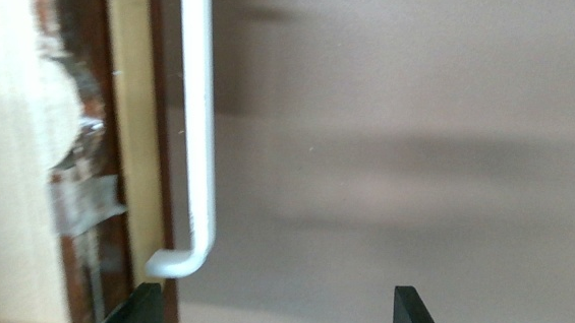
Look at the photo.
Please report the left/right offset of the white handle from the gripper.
5.4cm to the left

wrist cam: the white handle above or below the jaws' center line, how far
0.4cm up

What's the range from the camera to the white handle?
Approximately 18.8cm

